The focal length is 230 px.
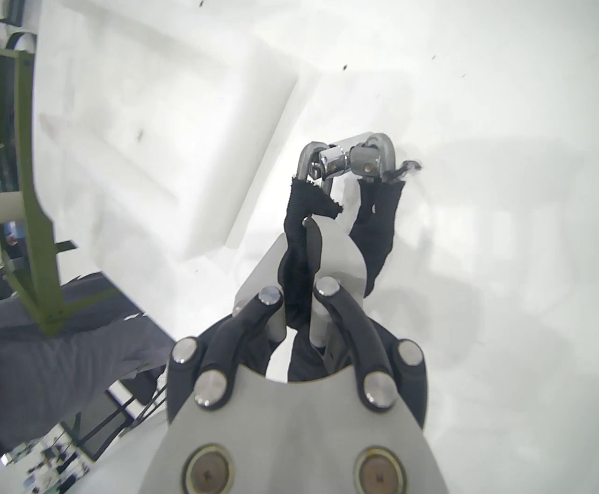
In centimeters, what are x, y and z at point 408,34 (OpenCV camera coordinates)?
(6.4, -11.8, 12.2)

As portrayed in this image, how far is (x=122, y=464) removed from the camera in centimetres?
30.7

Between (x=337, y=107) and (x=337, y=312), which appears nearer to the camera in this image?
(x=337, y=312)

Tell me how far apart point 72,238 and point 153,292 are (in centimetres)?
20.7

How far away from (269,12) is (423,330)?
0.25 meters

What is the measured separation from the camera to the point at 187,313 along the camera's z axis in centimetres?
26.8

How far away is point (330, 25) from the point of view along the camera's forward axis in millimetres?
137

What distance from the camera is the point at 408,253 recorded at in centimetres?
15.2

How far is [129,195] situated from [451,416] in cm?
31.9

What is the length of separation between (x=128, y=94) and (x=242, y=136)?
0.15 meters

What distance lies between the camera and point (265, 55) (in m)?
0.12

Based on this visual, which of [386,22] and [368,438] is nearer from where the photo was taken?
[368,438]

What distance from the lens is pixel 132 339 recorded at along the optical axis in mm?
766

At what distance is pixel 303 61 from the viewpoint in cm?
14.9

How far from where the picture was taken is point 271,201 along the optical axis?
18.6 cm

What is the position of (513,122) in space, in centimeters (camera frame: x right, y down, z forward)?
(11.6, -6.2, 11.3)

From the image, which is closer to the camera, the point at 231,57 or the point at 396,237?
the point at 231,57
